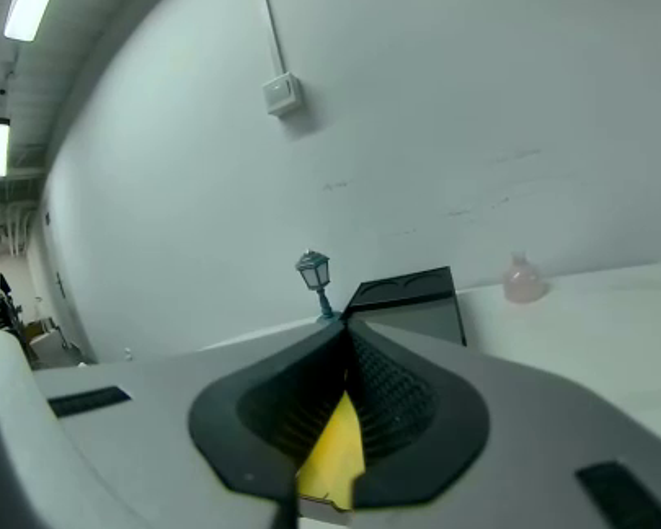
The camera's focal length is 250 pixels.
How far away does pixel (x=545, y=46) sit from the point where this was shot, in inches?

10.9 in

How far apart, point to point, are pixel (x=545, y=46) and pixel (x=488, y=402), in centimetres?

68.9 cm

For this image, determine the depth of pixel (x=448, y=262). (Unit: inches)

21.1 in

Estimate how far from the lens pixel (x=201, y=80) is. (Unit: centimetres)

64.0 cm

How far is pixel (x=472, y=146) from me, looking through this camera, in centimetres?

43.0 cm

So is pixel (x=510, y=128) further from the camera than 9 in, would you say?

yes

